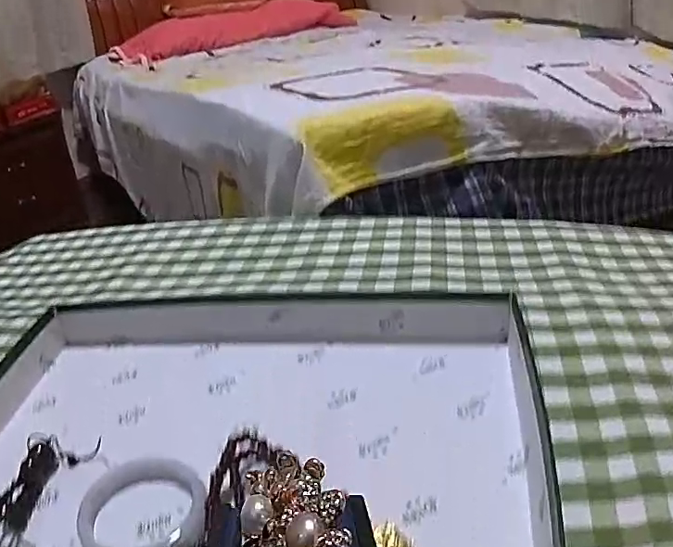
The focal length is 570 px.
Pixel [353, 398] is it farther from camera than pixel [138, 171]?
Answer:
no
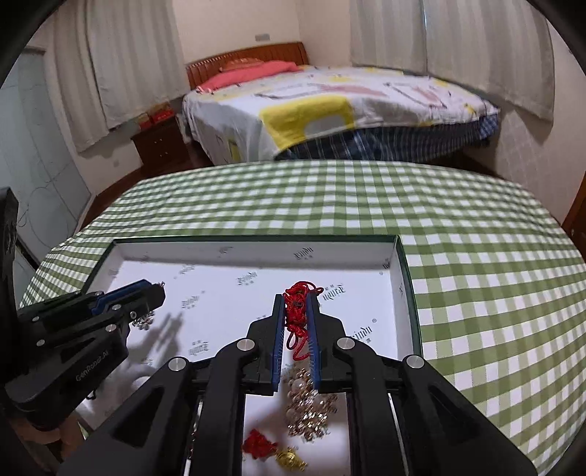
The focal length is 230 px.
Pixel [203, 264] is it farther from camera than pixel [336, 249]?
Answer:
yes
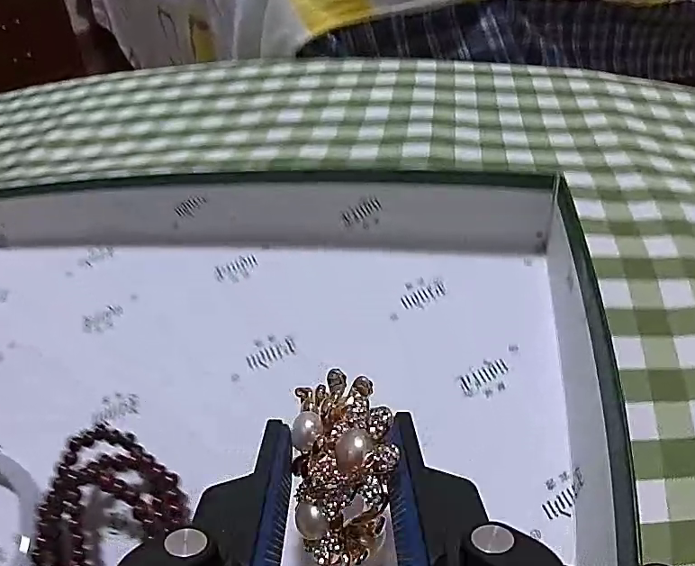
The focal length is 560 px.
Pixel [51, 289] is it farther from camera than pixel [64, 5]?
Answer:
no
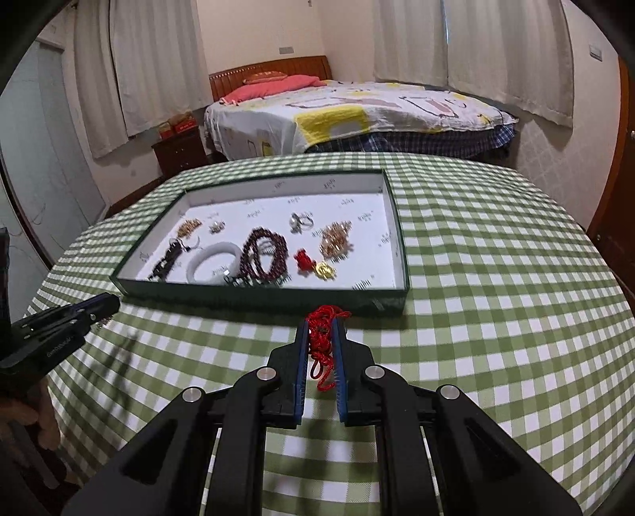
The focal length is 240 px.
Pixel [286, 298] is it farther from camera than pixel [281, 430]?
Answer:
yes
